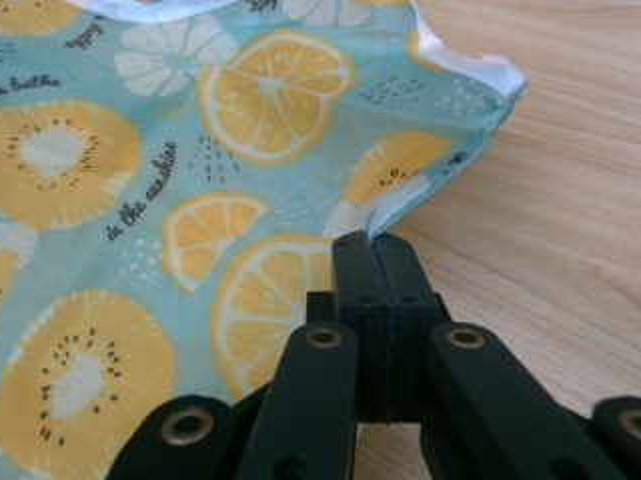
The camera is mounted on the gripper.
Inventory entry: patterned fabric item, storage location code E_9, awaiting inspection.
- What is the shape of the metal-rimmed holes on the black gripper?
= The metal-rimmed holes are round.
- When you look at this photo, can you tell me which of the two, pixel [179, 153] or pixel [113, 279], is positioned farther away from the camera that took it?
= pixel [179, 153]
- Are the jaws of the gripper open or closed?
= The jaws of the gripper are closed, with their tips pressed together.
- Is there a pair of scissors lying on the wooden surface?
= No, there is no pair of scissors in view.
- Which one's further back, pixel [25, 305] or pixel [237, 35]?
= pixel [237, 35]
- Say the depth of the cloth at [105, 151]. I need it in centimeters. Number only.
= 17.5
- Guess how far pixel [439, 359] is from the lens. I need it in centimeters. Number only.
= 6.6
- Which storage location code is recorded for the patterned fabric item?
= Storage location code E_9.
